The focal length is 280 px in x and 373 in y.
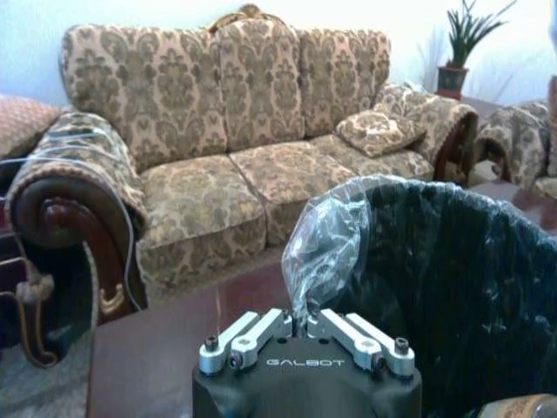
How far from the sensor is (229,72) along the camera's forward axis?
1608mm

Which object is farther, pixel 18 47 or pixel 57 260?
pixel 18 47

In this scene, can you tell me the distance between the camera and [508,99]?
2.827 meters

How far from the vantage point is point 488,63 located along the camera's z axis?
116.54 inches

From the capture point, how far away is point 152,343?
639 mm

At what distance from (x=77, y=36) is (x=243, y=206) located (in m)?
0.965

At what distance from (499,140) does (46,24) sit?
243.0 cm

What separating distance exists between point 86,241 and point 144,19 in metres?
1.080

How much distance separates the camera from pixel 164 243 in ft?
3.509

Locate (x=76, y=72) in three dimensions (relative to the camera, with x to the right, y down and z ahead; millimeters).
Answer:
(-940, -473, 1296)

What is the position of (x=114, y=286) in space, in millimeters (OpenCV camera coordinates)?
(-629, 216, 1066)

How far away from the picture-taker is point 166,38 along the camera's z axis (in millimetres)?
1447

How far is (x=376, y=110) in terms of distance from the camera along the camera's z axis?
6.181 ft

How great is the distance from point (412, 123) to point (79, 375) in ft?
6.402

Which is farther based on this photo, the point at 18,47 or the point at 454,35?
the point at 454,35

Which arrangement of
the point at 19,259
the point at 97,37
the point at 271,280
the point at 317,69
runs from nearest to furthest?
the point at 271,280 → the point at 19,259 → the point at 97,37 → the point at 317,69

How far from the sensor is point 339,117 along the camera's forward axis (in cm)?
192.7

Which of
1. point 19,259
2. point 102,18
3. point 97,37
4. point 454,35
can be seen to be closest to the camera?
point 19,259

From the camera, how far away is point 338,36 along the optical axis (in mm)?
1863

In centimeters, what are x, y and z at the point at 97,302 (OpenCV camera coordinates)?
(-70.0, 26.5, 107.2)

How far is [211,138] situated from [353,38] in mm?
1094

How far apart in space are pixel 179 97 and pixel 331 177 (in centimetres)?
85.6

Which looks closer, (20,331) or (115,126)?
(20,331)
